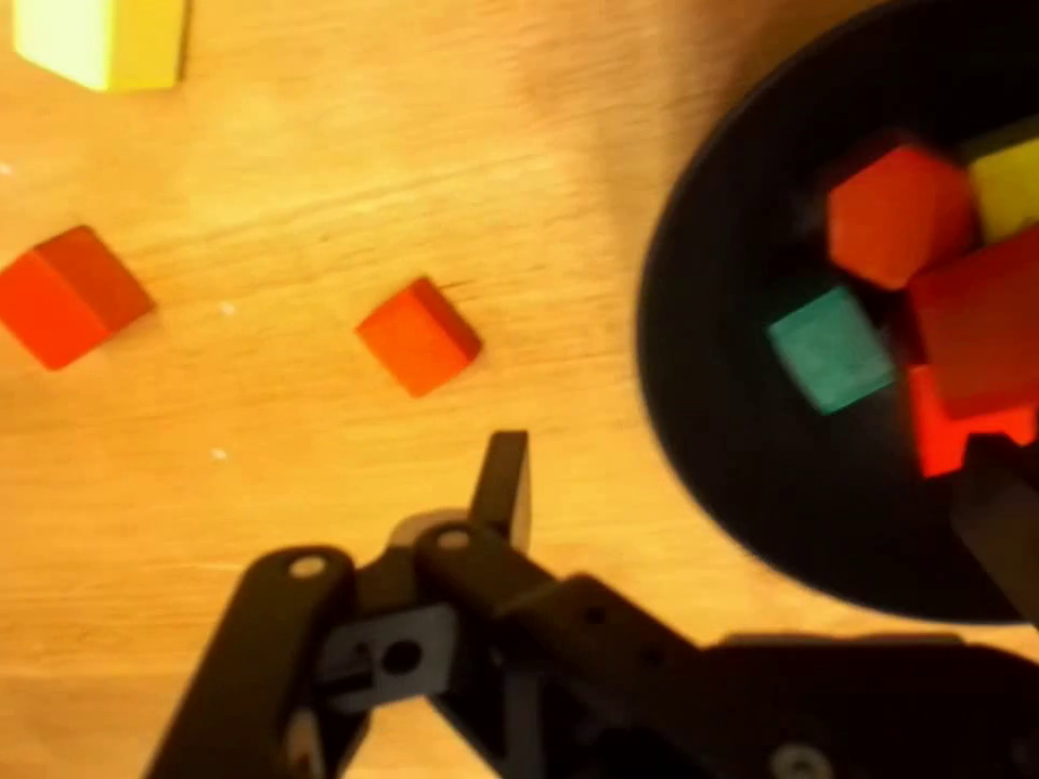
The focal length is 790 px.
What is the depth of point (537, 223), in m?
0.26
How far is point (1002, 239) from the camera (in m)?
0.19
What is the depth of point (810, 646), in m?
0.10
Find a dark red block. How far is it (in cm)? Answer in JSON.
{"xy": [1011, 320], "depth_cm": 19.1}
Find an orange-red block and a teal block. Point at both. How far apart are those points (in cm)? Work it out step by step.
Orange-red block: pixel (898, 216), depth: about 21.1 cm
Teal block: pixel (830, 349), depth: about 22.5 cm
Offset across the image: about 3.7 cm
Depth offset = 22.5 - 21.1 = 1.4 cm
Total distance = sqrt(offset across the image^2 + depth offset^2) = sqrt(3.7^2 + 1.4^2) = 4.0 cm
